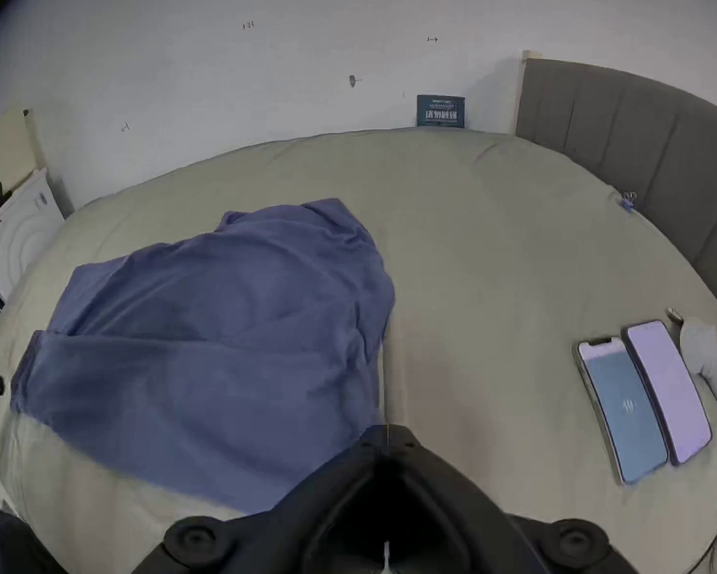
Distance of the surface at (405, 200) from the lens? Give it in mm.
Roughly 403 mm from the viewpoint.
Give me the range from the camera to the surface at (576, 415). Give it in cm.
It's about 15.5 cm away.
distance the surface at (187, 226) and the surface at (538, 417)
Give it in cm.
approx 57.0 cm
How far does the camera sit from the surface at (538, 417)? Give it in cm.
Estimated at 16.2 cm.
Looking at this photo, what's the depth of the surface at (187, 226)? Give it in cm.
I'd estimate 44.0 cm.
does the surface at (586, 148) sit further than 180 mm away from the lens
yes
